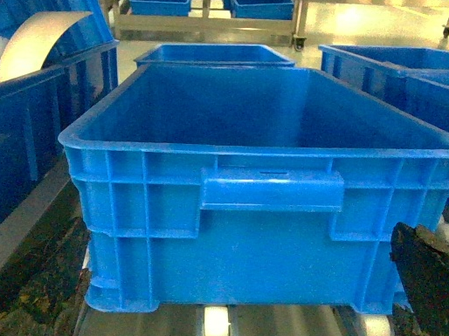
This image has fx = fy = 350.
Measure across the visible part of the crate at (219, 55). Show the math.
Actual size: about 31.9 cm
Endpoints: (141, 55), (281, 55)
Size in the image = 281 - 141 = 140 px
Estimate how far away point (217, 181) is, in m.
0.248
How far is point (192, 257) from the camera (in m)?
0.295
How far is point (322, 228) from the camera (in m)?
0.283
